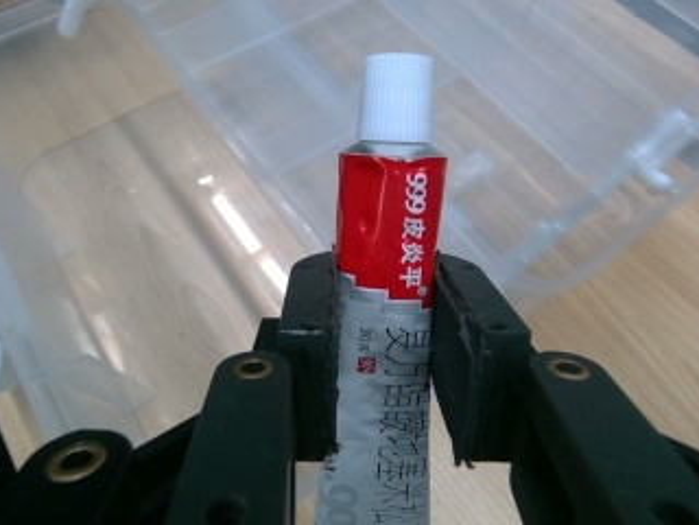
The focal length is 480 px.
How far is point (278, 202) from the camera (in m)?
0.34
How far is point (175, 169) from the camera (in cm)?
35.3
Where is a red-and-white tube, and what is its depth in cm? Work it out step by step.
Pixel: (374, 488)
Opposite edges: (338, 288), (432, 292)
Size in pixels = sqrt((432 - 338)**2 + (292 - 288)**2) = 94 px
Actual size ~ 1.9 cm
Depth = focal length * actual size / size in pixels = 480 * 1.9 / 94 = 9.7 cm
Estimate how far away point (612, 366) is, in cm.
29.9
